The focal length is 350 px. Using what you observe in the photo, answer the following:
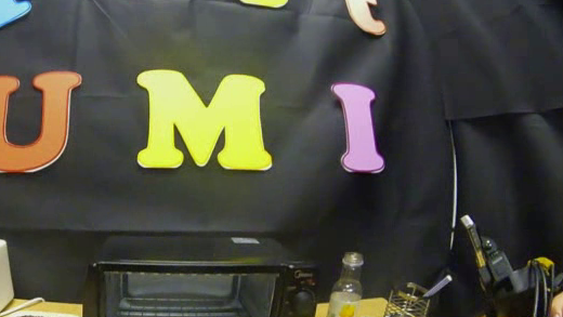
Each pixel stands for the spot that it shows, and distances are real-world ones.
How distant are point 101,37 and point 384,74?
0.856 meters

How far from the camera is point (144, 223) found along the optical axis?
737mm

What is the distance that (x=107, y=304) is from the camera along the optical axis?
1.265 feet

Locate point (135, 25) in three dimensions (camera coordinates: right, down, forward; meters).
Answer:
(-0.339, -0.422, 0.819)

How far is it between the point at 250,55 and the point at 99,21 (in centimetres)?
42.2

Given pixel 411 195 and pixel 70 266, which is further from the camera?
pixel 411 195

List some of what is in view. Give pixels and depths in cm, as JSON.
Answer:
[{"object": "oven", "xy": [197, 299], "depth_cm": 61.1}]

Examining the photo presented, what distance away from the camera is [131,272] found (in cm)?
38.8

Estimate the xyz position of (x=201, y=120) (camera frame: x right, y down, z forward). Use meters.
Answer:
(-0.193, -0.108, 0.853)

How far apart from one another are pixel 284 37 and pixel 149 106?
48.8 cm

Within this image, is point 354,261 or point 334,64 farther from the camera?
point 334,64

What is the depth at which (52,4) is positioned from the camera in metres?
0.726

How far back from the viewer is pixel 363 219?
0.985 m

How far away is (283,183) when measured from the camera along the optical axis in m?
0.897

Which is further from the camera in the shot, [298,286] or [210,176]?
[210,176]

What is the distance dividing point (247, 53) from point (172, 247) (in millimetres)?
665

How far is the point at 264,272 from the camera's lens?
44.7 cm

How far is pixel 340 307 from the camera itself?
21.87 inches
